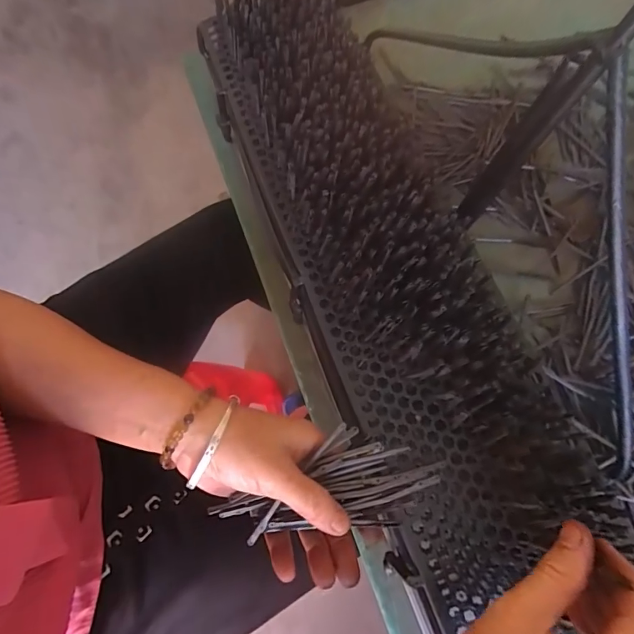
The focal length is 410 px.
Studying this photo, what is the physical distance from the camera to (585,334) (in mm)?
405

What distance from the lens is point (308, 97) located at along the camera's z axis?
34.3 cm

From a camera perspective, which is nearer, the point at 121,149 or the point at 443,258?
the point at 443,258

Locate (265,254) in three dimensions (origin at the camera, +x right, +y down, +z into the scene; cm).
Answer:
(-5.5, -6.6, 42.3)

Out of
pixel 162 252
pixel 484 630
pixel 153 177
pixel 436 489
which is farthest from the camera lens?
pixel 153 177

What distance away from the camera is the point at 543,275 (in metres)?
0.429

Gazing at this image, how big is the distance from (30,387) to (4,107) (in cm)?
137.5

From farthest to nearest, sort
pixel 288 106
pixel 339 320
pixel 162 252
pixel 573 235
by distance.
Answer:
pixel 162 252 → pixel 573 235 → pixel 288 106 → pixel 339 320

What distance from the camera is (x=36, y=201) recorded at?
1.098m

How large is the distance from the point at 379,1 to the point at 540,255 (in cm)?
39.6

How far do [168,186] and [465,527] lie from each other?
3.436 ft

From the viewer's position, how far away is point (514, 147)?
26.7 centimetres

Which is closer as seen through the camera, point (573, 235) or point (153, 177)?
point (573, 235)

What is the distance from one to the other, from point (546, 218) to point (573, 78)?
0.240 metres

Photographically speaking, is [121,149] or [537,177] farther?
[121,149]

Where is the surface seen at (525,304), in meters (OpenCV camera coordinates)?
(0.202, -0.013, 0.416)

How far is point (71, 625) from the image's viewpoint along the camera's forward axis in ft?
0.976

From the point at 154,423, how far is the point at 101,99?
1302 millimetres

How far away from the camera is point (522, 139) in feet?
0.855

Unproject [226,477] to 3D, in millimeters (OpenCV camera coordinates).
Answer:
(-56, 96, 249)

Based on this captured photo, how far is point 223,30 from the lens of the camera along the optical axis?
0.382 meters

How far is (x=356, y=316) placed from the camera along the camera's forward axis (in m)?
0.319

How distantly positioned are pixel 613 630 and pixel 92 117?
4.848ft
